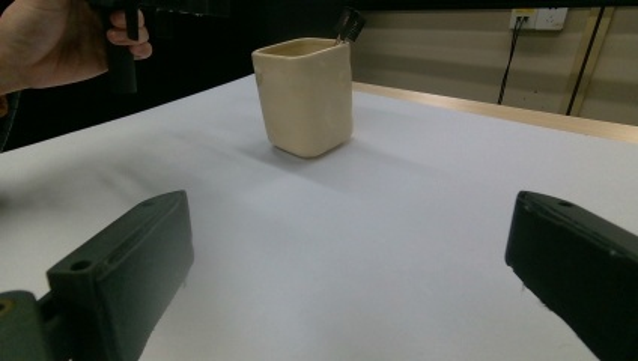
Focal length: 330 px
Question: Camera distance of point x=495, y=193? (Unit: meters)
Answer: I'd say 0.275 m.

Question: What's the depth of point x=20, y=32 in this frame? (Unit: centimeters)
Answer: It's roughly 28.6 cm from the lens.

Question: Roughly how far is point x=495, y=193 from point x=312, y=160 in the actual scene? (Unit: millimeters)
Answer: Around 180 mm, point to point.

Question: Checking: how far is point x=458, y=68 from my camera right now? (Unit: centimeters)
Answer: That's 139.2 cm.

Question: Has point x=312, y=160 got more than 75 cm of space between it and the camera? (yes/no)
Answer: No

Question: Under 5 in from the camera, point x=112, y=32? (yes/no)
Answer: No

